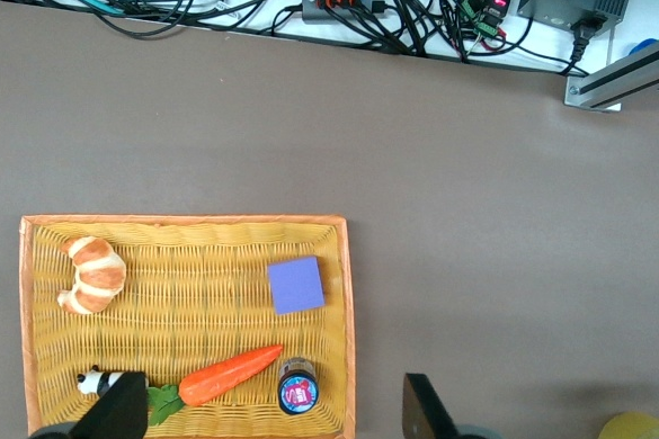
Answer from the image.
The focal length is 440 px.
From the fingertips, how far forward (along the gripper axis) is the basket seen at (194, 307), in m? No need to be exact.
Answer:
0.42 metres
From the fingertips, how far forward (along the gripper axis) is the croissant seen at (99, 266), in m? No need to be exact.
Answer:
0.37 metres
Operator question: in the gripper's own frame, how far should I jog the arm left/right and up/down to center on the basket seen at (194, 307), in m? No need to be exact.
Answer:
Left 0.13 metres and down 0.07 metres
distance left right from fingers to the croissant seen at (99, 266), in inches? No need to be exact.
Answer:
Left 9 inches
